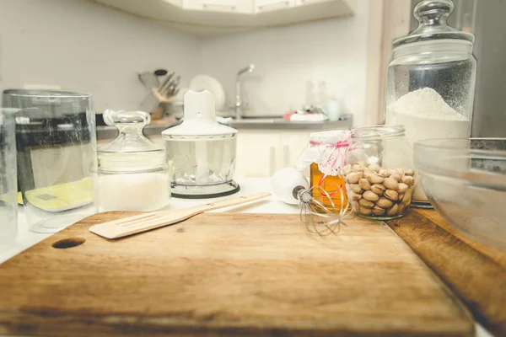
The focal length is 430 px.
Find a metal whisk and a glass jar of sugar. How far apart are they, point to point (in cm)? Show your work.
Metal whisk: pixel (309, 204), depth ≈ 62.1 cm
Glass jar of sugar: pixel (131, 169), depth ≈ 62.5 cm
Difference in the image plane ≈ 26.3 cm
Depth difference = 62.5 - 62.1 = 0.4 cm
Straight-line distance = √(difference in the image plane² + depth difference²) = √(26.3² + 0.4²) = 26.3 cm
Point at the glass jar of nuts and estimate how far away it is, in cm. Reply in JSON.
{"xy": [379, 172], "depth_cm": 58.2}
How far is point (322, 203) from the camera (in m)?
0.65
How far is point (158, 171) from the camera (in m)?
0.64
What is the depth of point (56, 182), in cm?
58.2
